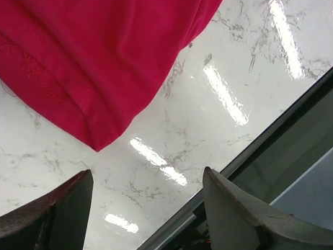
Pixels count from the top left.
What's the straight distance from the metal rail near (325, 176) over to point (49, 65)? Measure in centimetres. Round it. approx. 47cm
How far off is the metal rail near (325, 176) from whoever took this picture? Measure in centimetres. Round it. approx. 48cm
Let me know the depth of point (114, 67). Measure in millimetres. approx. 206mm
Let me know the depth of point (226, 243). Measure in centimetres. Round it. approx. 10cm
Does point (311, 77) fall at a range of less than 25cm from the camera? no
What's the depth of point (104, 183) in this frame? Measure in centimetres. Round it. approx. 27cm
